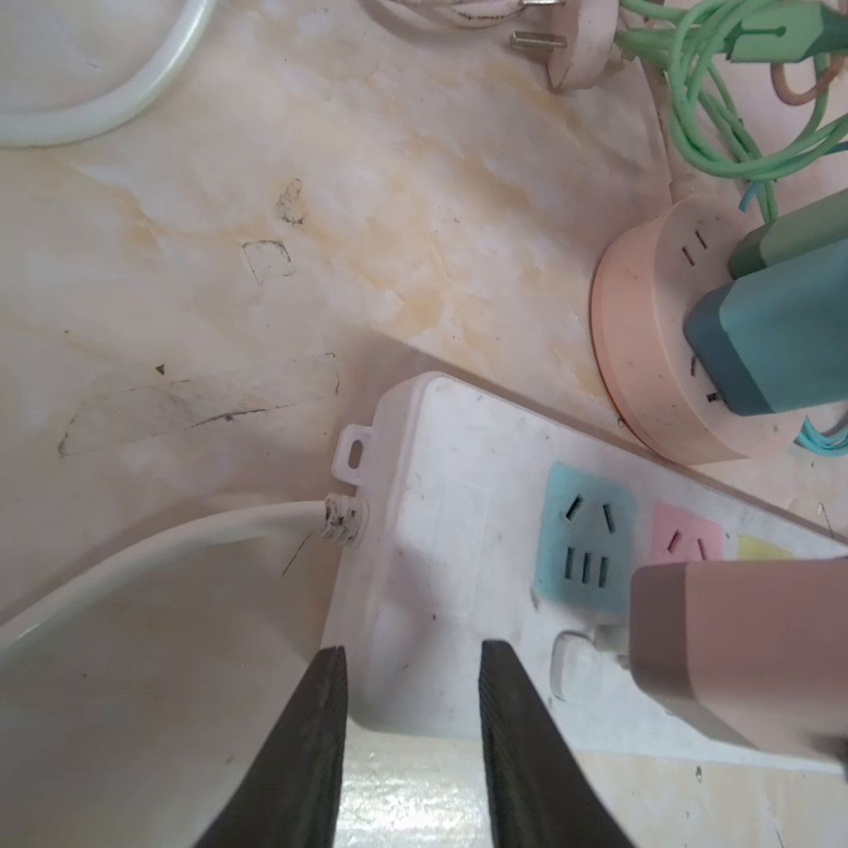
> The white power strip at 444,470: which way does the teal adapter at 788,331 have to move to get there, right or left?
left
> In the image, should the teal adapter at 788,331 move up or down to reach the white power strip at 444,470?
down
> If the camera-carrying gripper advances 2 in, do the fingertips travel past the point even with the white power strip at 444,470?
yes
